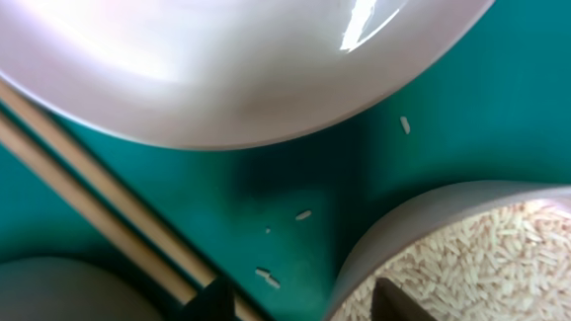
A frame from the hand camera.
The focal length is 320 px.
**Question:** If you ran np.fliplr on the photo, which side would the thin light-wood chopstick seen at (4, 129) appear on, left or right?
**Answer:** right

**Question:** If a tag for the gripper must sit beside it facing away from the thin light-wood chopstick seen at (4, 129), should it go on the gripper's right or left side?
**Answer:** right

